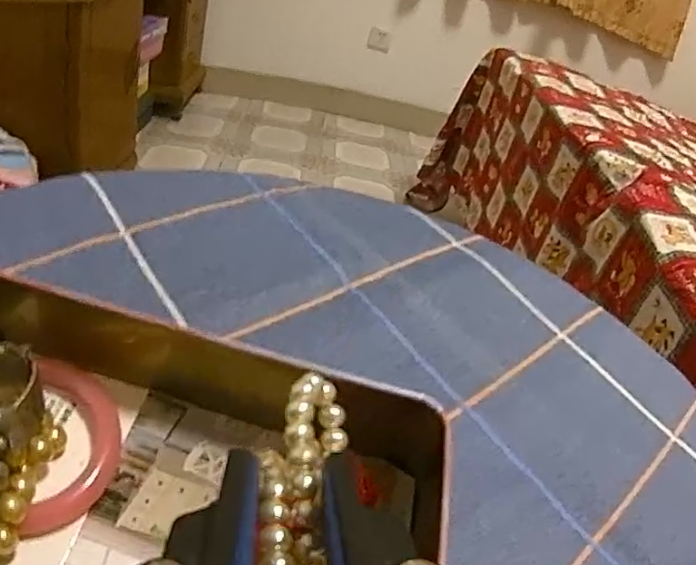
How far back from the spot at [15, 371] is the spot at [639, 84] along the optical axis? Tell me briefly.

In this image, the spot at [639, 84] is behind the spot at [15, 371] by roughly 189.5 centimeters.

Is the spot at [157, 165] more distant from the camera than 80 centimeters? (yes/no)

yes

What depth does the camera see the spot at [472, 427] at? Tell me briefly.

The camera sees the spot at [472, 427] at a depth of 24.6 centimeters.

